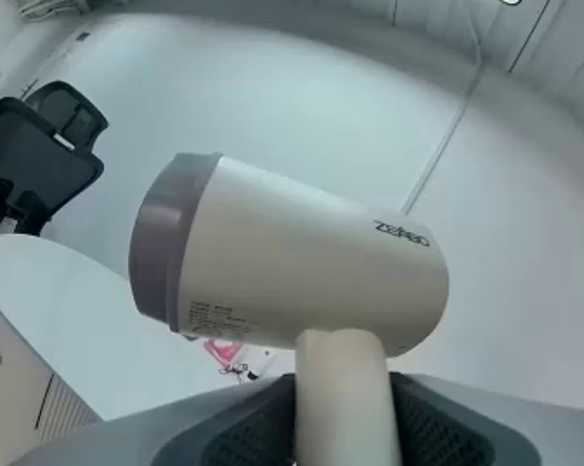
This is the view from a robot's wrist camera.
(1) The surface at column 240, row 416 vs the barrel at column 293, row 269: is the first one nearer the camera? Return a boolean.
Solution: True
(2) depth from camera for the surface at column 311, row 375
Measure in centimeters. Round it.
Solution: 10 cm
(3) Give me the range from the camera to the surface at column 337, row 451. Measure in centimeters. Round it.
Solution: 8 cm
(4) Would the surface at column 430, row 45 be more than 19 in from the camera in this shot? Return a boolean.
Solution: True
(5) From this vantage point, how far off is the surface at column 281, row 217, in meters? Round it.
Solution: 0.10 m
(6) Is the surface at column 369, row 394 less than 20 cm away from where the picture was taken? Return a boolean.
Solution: True
